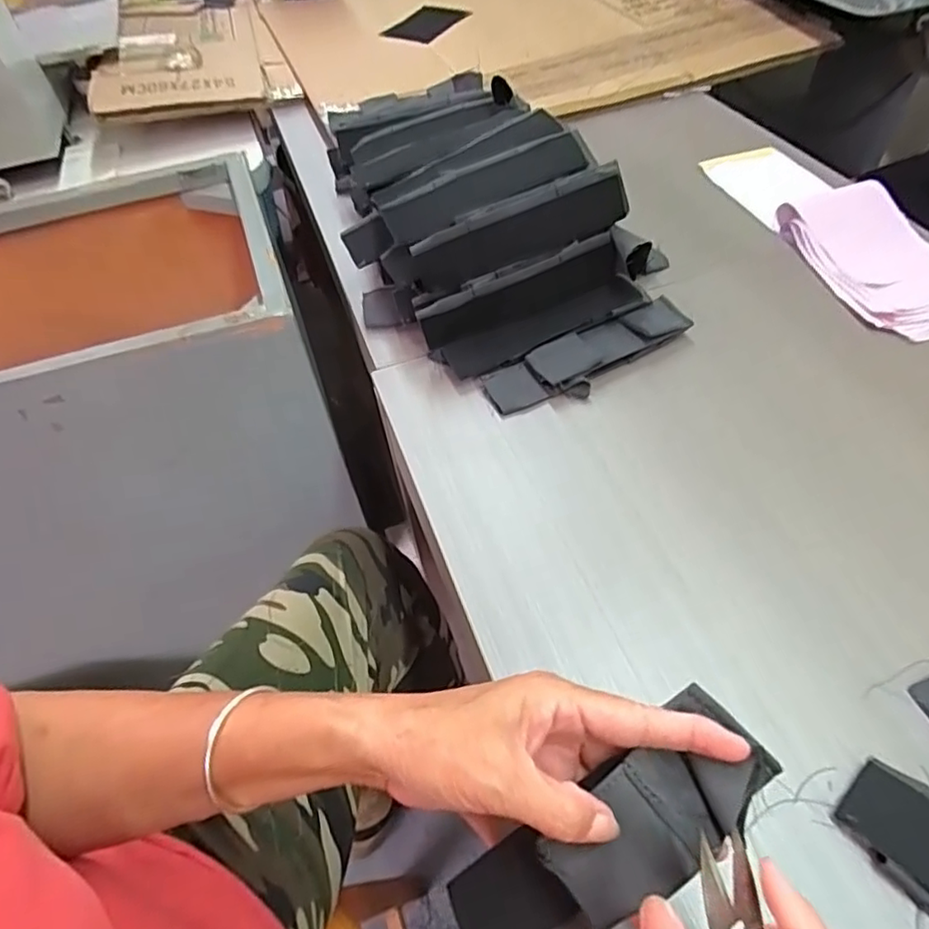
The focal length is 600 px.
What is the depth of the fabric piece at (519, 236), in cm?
51.8
